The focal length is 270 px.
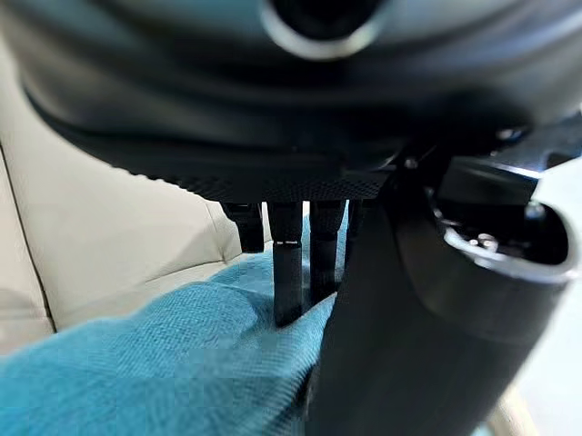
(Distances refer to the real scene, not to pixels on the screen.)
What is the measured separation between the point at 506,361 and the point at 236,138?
0.251 ft

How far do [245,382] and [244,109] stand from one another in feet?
0.314

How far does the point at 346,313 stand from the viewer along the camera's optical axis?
3.00 inches

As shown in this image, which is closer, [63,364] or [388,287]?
[388,287]

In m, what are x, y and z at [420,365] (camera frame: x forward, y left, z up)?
(0.064, -0.027, -0.032)

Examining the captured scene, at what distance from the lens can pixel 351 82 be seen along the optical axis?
0.165 feet

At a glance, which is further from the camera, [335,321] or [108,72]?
[335,321]

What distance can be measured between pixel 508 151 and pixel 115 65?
0.260 feet

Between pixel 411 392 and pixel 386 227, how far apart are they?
0.043 meters

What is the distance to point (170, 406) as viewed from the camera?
9.8 cm

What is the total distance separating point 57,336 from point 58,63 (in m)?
0.103

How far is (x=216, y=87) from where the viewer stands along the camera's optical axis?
0.051 meters

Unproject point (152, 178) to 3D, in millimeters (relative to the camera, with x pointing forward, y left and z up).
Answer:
(78, 43, 14)

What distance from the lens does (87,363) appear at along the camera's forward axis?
0.099 m

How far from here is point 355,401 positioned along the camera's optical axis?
0.266ft

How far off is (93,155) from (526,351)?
0.366 ft

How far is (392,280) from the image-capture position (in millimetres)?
61

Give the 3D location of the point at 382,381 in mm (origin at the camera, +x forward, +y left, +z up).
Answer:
(72, -20, -40)

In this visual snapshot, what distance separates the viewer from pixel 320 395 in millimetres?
94

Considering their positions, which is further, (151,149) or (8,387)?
(8,387)

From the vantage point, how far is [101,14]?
4.1 centimetres
